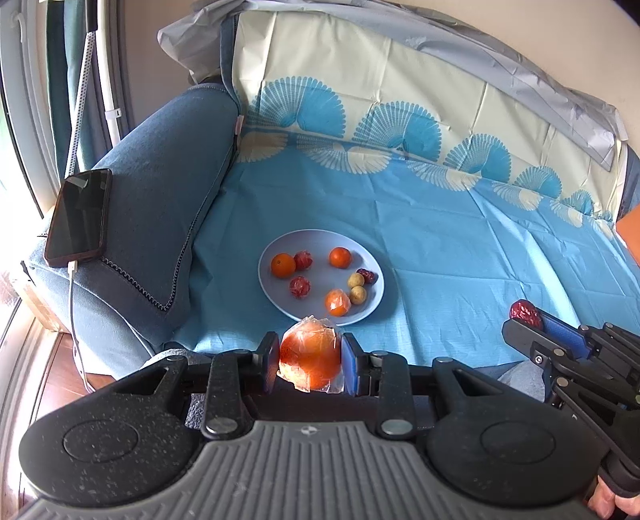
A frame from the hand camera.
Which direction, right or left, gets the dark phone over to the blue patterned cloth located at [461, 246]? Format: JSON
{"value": "right"}

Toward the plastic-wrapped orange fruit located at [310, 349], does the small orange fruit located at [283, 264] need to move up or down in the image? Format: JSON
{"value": "down"}

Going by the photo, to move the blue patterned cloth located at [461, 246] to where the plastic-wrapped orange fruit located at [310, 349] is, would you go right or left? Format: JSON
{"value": "left"}

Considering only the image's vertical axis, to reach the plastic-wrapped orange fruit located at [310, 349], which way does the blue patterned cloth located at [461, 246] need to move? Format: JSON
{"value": "down"}

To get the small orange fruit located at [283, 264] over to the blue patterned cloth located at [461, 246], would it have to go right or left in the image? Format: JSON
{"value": "right"}

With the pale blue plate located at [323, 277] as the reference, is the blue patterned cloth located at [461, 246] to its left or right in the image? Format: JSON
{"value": "right"}

